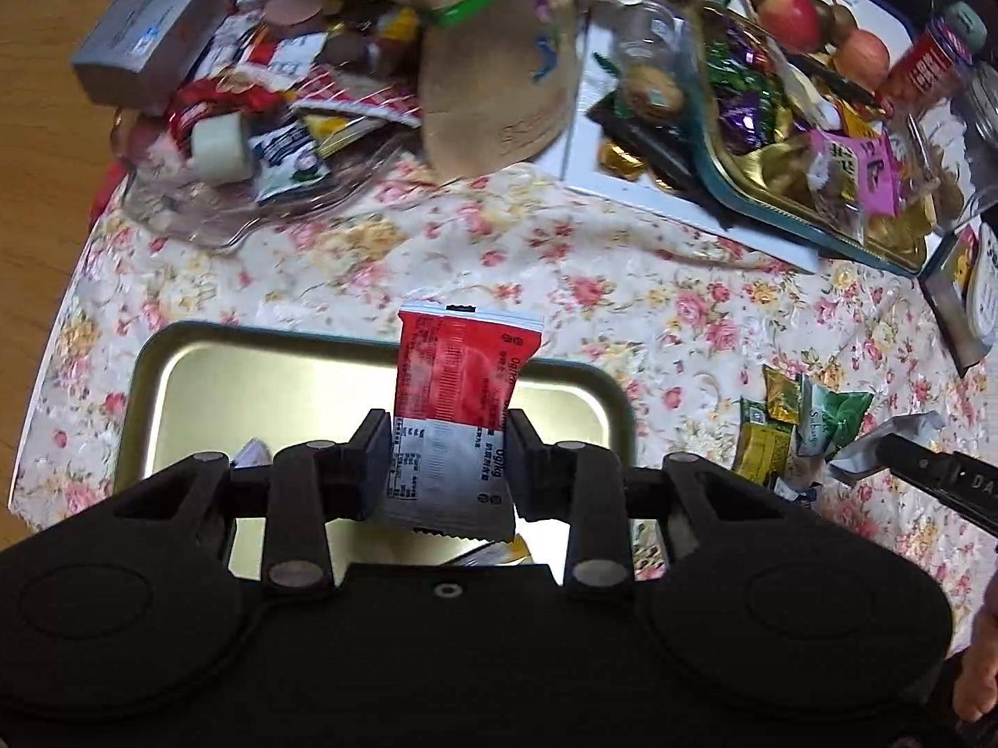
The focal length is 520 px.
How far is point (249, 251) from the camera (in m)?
0.321
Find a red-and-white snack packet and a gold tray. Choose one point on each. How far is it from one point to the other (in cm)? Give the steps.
Red-and-white snack packet: pixel (462, 357), depth ~ 14.9 cm
Gold tray: pixel (208, 386), depth ~ 30.2 cm
Offset in the image plane ~ 16.3 cm
Depth offset = 30.2 - 14.9 = 15.3 cm
Straight-line distance = sqrt(offset in the image plane**2 + depth offset**2) = sqrt(16.3**2 + 15.3**2) = 22.4 cm
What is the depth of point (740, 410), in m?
0.321
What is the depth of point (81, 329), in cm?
29.7
